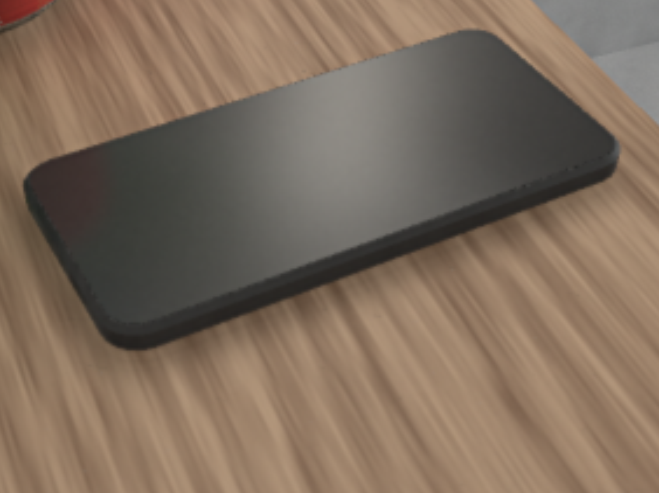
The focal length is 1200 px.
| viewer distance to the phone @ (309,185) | 301 millimetres. |
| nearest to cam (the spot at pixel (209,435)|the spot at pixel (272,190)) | The spot at pixel (209,435). |
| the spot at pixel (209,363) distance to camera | 267 millimetres. |
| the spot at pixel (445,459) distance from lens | 249 millimetres. |
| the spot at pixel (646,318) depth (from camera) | 281 millimetres. |
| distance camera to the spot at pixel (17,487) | 240 millimetres. |
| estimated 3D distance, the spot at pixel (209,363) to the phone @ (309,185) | 58 millimetres. |
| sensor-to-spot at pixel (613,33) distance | 622 millimetres. |
